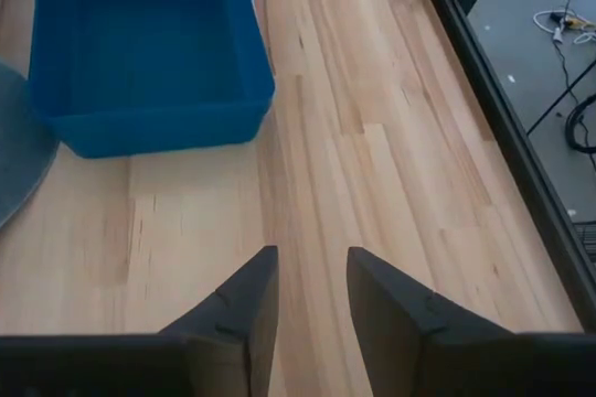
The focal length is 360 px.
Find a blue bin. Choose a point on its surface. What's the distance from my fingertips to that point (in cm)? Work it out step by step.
Where the fingertips would meet: at (319, 261), depth ~ 10.9 cm
Blue bin: at (151, 78), depth ~ 36.6 cm
Ahead = object depth - fingertip depth = 36.6 - 10.9 = 25.7 cm
Right of the fingertips ~ -14.7 cm
Down from the fingertips ~ -14.4 cm
Straight-line distance = sqrt(ahead**2 + right**2 + down**2) = sqrt(25.7**2 + (-14.7)**2 + (-14.4)**2) = 32.9 cm
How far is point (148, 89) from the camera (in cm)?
35.9
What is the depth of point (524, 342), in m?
0.040
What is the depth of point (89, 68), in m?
0.360
